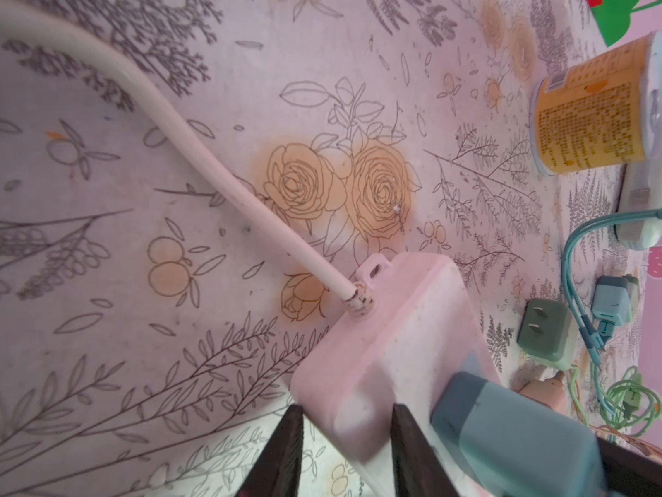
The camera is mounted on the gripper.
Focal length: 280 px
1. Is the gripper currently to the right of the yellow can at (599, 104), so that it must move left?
no
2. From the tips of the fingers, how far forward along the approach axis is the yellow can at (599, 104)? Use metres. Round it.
The yellow can at (599, 104) is 0.14 m ahead.
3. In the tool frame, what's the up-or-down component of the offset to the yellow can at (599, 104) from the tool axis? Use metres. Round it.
Go 0.09 m up.
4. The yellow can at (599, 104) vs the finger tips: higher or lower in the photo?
In the photo, the yellow can at (599, 104) appears higher than the finger tips.
